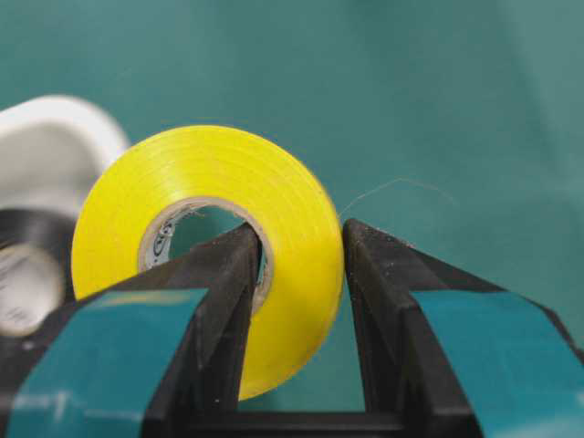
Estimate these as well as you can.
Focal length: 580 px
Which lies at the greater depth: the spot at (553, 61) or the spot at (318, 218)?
the spot at (553, 61)

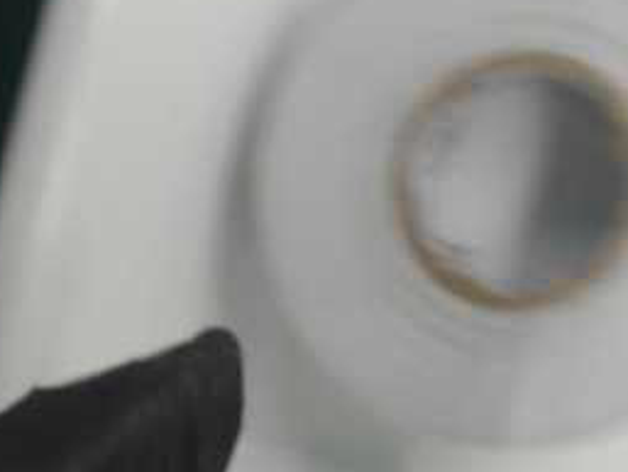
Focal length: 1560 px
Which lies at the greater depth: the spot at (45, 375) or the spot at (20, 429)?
the spot at (45, 375)

